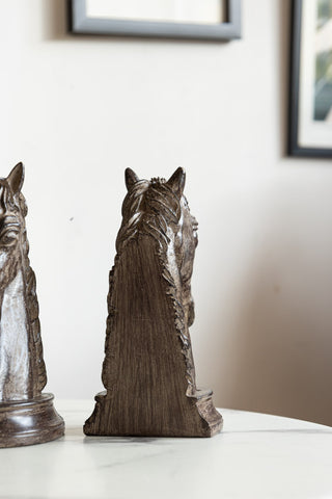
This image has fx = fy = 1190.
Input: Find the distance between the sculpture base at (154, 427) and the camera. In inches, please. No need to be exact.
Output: It's roughly 39 in from the lens.
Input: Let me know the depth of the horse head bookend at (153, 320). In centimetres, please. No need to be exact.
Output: About 100 cm from the camera.
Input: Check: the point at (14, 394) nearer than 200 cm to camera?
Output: Yes.
